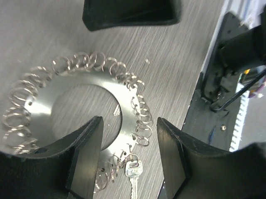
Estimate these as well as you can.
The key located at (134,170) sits 0.100 m from the gripper's fingertips.
